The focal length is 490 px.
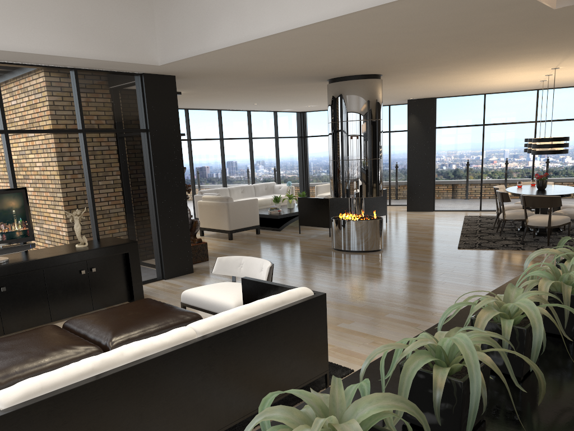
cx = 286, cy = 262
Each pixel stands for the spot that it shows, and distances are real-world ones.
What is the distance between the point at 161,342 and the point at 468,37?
4564 millimetres

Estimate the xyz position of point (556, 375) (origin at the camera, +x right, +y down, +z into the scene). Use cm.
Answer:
(73, 30, 134)

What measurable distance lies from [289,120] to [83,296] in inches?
392

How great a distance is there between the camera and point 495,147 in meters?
11.7

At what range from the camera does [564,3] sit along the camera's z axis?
136 centimetres

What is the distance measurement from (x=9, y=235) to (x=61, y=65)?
2.07 m

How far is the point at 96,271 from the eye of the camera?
556 cm

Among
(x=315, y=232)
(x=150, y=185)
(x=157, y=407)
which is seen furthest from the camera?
(x=315, y=232)

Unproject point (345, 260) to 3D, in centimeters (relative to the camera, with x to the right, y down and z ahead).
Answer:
(90, -4, 756)

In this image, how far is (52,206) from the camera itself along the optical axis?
581cm

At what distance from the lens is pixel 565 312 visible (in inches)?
57.2

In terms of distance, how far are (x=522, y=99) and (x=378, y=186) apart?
18.8ft

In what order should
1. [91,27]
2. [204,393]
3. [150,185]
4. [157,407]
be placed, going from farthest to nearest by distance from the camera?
[150,185], [91,27], [204,393], [157,407]

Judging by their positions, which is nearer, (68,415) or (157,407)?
(68,415)

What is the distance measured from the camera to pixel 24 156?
552 cm

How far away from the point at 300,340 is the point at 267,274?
139 cm

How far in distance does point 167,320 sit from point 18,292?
2124 millimetres

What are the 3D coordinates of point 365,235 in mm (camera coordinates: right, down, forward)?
(1270, -435, 7982)

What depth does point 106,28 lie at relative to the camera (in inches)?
211

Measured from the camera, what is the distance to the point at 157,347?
2.46 m

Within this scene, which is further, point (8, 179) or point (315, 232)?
point (315, 232)

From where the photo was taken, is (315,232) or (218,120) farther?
(218,120)

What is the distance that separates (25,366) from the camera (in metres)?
3.10
